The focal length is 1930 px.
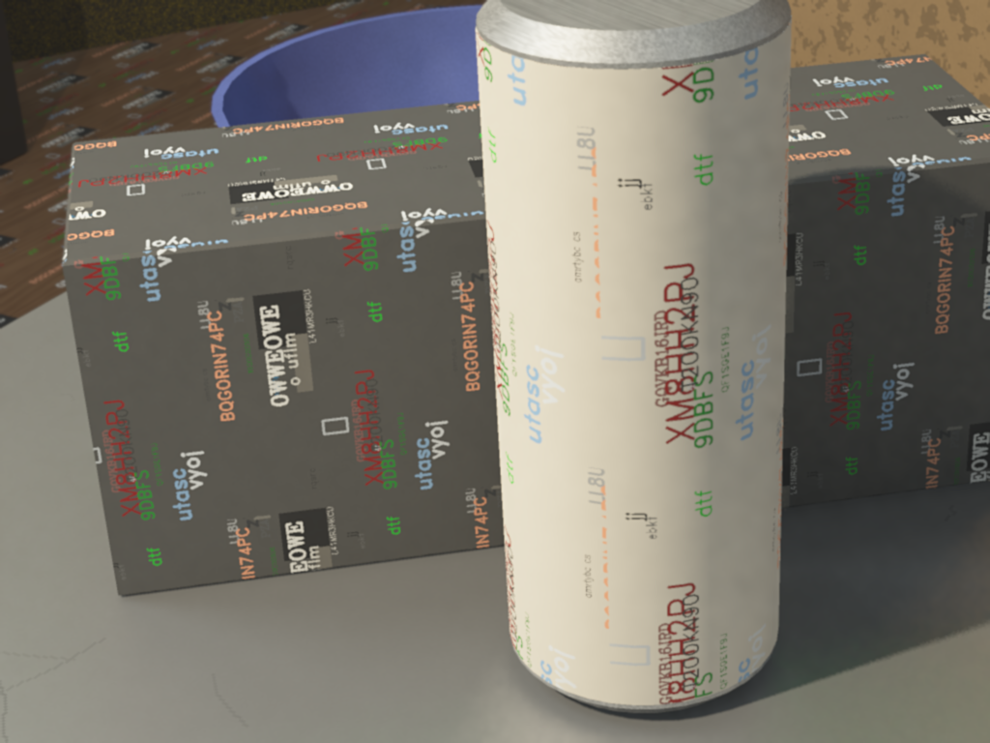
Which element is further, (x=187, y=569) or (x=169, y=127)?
(x=169, y=127)

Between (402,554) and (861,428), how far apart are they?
10.4 centimetres

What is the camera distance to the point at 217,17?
9.613 feet

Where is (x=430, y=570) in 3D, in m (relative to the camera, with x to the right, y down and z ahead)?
(-0.014, 0.043, 0.414)

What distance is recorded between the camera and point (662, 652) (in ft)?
1.167

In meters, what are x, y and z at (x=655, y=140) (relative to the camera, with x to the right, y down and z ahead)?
(0.026, -0.037, 0.309)

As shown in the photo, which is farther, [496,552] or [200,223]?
[496,552]

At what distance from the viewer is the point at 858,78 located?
1.456 feet

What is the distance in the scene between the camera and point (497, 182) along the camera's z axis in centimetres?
32.9

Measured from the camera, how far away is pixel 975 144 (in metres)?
0.405

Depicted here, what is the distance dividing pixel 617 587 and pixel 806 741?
0.153ft

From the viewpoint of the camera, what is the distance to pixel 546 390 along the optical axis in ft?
1.107

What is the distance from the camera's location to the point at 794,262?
40.1 cm

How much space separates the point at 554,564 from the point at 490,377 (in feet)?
0.194

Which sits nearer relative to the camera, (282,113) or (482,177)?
(482,177)

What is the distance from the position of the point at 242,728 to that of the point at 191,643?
0.032 meters

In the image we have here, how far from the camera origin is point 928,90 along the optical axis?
43.5cm

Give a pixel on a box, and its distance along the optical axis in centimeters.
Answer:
(366, 328), 39.1 centimeters
